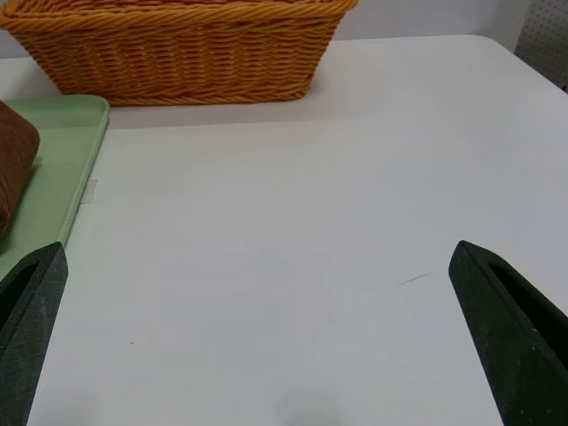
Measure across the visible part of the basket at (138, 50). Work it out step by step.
True size ≈ 24.5 cm
Opposite edges: (28, 51), (324, 51)
Apparent size = 324 − 28 = 296 px
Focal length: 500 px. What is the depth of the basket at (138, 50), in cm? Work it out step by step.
Depth = focal length × true size ÷ apparent size = 500 × 24.5 ÷ 296 = 41.4 cm
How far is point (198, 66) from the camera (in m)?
0.43
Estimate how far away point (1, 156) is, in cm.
31.1
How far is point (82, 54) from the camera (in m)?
0.42
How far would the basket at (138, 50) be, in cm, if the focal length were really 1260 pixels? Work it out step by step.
Depth = focal length × true size ÷ apparent size = 1260 × 24.5 ÷ 296 = 104.3 cm
